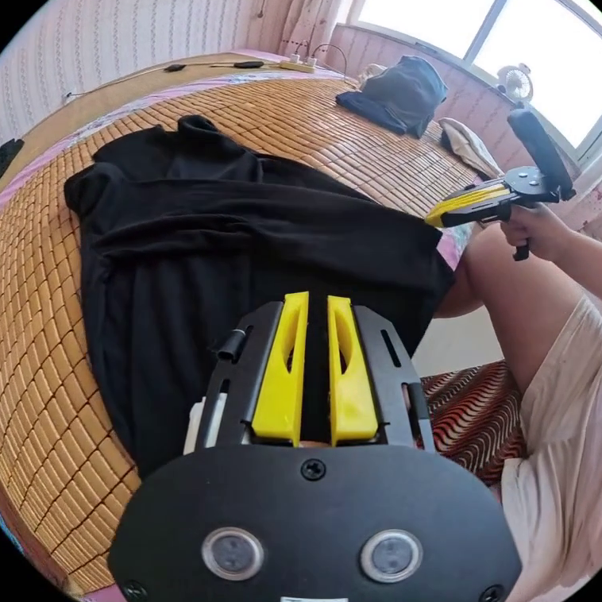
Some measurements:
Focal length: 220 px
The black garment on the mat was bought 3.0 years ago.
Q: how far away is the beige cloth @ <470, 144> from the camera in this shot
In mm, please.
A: Around 544 mm.
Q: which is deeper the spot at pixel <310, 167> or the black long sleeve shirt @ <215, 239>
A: The spot at pixel <310, 167> is further.
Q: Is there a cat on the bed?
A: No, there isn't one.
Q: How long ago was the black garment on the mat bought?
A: 3.0 years ago
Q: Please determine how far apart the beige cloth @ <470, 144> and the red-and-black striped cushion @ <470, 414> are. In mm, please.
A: Estimated: 890 mm.
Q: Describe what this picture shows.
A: A person sits beside a bed covered with a tiled mat, where a black garment is laid out, with two handheld grippers with yellow jaws in view and a bright window behind.
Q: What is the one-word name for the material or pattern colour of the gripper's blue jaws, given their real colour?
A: Yellow
